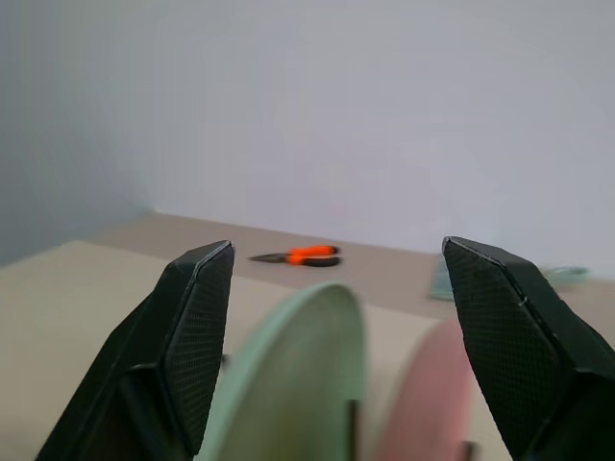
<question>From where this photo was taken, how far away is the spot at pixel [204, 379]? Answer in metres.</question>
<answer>0.07</answer>
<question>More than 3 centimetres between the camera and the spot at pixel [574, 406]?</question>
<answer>Yes.</answer>
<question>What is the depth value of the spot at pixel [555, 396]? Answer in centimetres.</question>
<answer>6</answer>
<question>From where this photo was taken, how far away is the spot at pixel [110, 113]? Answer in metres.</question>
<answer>0.83</answer>
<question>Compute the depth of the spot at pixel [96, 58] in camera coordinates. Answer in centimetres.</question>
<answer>80</answer>
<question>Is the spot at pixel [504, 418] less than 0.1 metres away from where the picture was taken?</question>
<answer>Yes.</answer>
